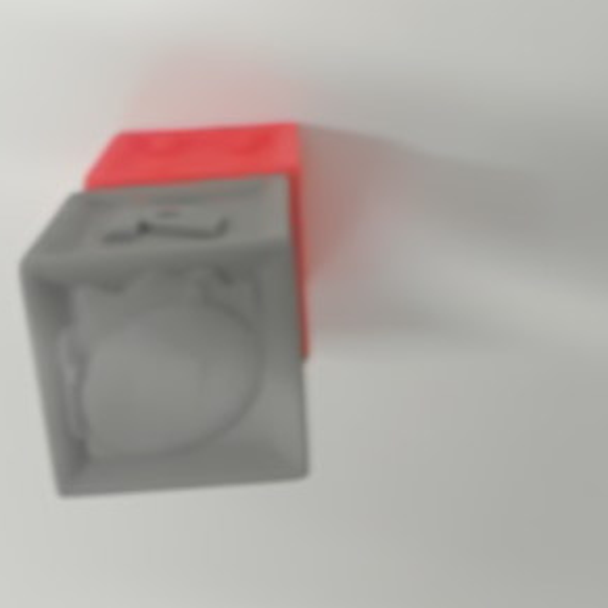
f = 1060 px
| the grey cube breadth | 2.1 inches. |
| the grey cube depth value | 8.3 inches. |
